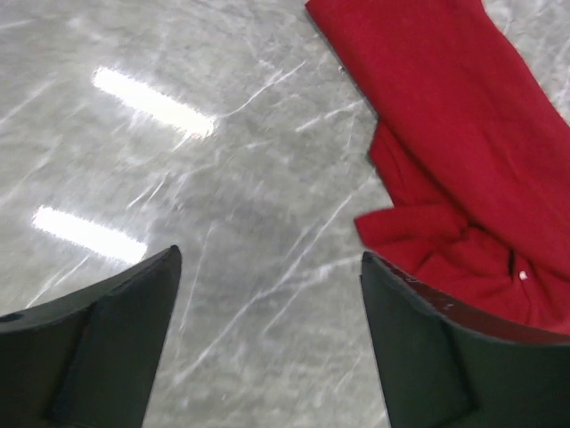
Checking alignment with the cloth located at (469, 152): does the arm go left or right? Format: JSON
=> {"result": "right"}
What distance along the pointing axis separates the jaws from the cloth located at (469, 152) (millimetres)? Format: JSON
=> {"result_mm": 177}
